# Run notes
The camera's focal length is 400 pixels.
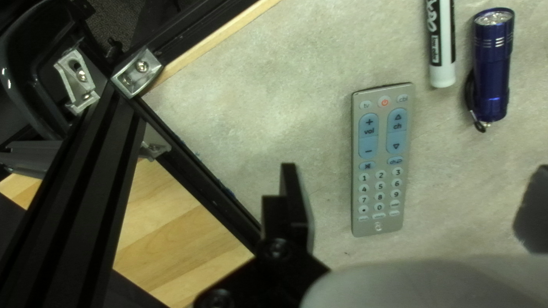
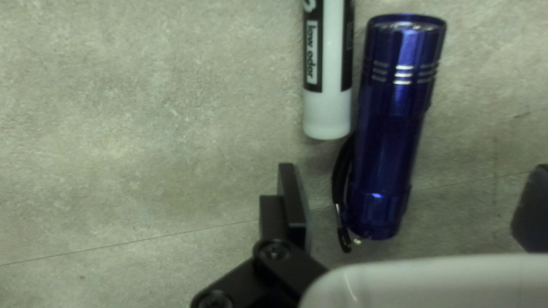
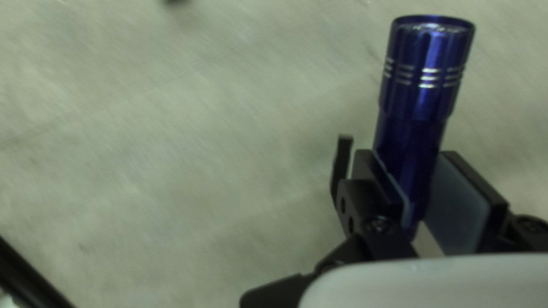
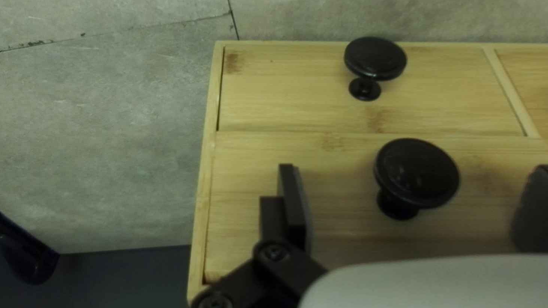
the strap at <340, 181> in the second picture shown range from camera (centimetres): 17.8
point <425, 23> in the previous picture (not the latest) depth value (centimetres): 12.2
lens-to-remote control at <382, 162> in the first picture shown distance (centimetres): 34.4
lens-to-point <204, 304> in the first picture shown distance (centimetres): 9.3
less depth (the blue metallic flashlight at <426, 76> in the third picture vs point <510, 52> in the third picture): blue metallic flashlight at <426, 76> in the third picture
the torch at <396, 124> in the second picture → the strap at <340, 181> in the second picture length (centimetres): 4.4
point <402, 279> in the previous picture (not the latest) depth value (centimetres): 7.9
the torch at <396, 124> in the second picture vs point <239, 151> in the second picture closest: torch at <396, 124> in the second picture
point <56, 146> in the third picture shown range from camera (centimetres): 26.5
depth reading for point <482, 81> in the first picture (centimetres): 32.1
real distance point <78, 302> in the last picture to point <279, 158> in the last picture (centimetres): 44.0
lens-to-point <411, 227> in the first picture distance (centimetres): 43.6
